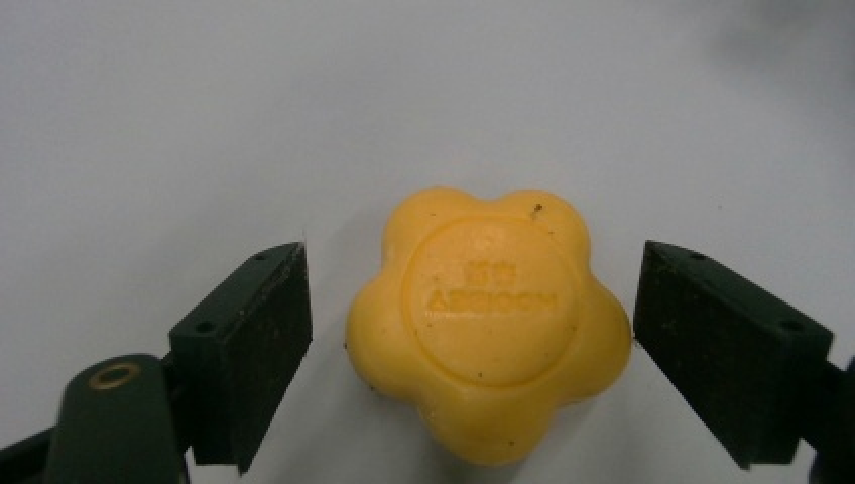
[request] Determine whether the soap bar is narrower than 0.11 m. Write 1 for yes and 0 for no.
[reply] 1
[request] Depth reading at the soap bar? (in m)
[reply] About 0.091 m
